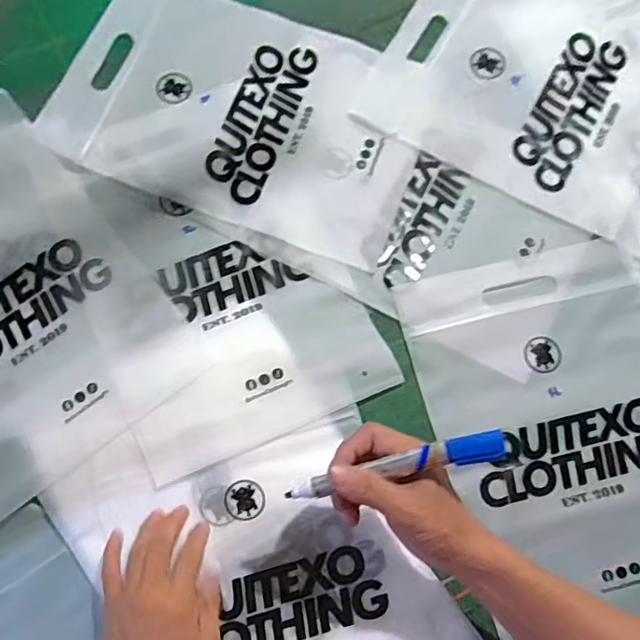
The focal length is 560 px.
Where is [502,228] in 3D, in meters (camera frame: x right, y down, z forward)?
(0.182, -0.084, 0.621)

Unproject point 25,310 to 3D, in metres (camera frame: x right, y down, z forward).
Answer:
(-0.286, -0.007, 0.537)

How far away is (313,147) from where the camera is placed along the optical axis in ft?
2.10

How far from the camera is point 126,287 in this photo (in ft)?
1.81

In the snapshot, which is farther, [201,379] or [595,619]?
[201,379]

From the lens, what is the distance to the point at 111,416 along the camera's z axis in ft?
1.60

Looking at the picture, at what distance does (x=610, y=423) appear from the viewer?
54.9cm

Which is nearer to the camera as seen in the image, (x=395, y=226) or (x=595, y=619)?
(x=595, y=619)

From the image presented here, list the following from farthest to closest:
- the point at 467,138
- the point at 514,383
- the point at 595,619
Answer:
the point at 467,138 → the point at 514,383 → the point at 595,619

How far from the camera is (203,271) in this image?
1.872 feet

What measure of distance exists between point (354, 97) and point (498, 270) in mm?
240

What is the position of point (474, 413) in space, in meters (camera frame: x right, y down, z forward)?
(0.145, 0.093, 0.539)

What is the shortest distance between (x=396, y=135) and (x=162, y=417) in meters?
0.38

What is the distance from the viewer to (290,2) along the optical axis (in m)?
0.76

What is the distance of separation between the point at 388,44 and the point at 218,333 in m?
0.38

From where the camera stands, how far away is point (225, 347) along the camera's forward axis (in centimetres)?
53.1

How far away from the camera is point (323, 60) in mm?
682

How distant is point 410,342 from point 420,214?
14.1cm

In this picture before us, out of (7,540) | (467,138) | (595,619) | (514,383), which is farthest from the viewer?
(467,138)

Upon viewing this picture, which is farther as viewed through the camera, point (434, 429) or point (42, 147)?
point (42, 147)

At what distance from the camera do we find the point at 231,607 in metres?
0.44

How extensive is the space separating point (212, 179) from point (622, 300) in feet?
1.42

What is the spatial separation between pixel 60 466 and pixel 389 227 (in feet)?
1.29
